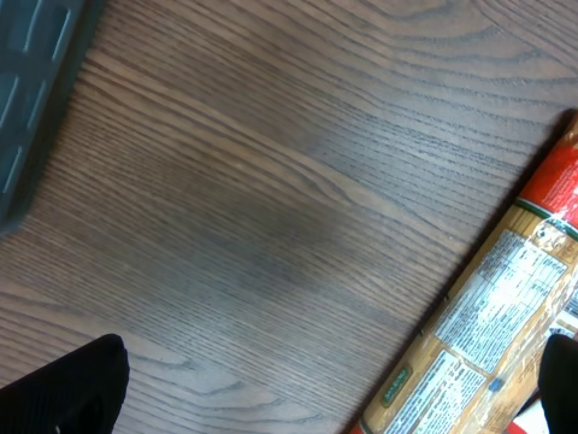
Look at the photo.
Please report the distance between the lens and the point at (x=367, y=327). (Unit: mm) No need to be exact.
266 mm

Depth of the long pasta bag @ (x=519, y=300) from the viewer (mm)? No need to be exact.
221 mm

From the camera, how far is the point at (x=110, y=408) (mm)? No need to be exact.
93 mm

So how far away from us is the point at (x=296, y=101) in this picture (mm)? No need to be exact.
241 mm

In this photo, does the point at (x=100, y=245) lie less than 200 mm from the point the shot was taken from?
no

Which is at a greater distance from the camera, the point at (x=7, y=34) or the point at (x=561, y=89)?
the point at (x=561, y=89)

